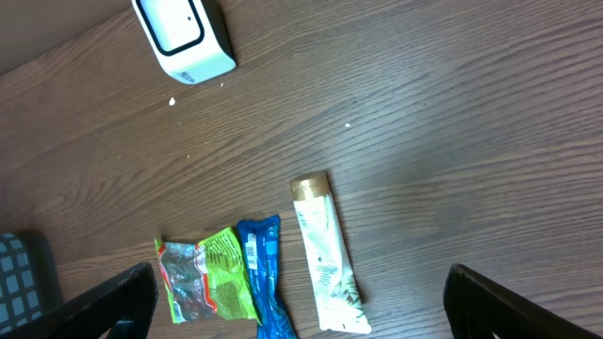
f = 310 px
L/R of the green snack bag at (203, 274) w.r.t. gripper ... Left
the packet at (342, 316) offset left or right of the fingertips ... 5 centimetres to the right
fingertip plane to the packet at (342, 316) ... 20 centimetres
Vertical direction from the tool axis to the packet at (342, 316) in wrist view ... Down
